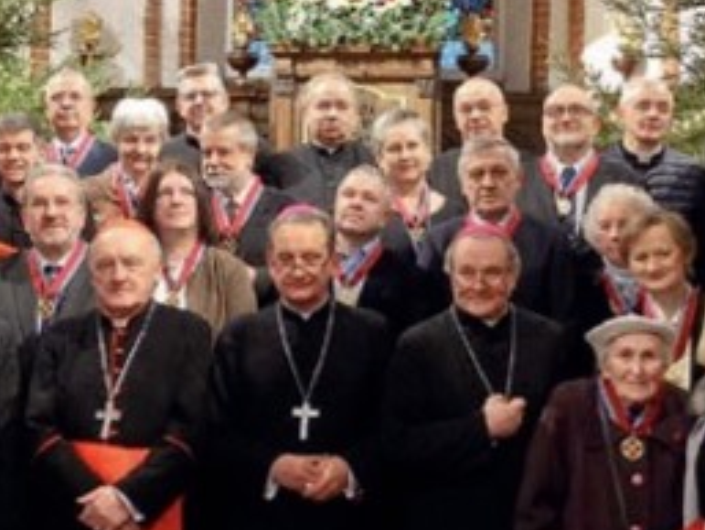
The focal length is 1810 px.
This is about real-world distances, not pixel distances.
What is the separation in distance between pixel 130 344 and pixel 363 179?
0.96 m

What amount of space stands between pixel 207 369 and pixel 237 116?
144 centimetres

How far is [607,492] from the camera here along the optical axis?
4.42 meters

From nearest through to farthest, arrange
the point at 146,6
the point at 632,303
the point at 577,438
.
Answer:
the point at 577,438, the point at 632,303, the point at 146,6

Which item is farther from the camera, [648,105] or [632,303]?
[648,105]

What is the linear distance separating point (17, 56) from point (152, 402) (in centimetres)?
693

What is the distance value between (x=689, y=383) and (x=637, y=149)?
1.79 m

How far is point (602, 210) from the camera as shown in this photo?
5.22 m

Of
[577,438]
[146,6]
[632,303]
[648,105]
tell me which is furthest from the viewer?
[146,6]

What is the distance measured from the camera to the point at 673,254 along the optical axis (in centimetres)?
489

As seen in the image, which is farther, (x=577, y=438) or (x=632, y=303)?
(x=632, y=303)

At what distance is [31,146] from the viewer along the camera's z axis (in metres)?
6.35

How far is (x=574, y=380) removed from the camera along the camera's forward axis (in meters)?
4.69

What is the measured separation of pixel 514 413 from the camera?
4653 millimetres

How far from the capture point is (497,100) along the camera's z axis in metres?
6.46

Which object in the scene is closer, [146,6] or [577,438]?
[577,438]

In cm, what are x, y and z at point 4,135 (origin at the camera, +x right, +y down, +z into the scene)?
(-122, -45, 630)

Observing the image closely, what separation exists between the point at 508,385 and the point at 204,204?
118cm

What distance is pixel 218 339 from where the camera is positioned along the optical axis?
4.97m

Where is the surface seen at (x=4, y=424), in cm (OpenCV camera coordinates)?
(-93, 42, 482)

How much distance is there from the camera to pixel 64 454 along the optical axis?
15.5 ft

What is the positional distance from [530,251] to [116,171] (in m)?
1.59

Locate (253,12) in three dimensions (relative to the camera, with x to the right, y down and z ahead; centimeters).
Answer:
(-78, -201, 1431)
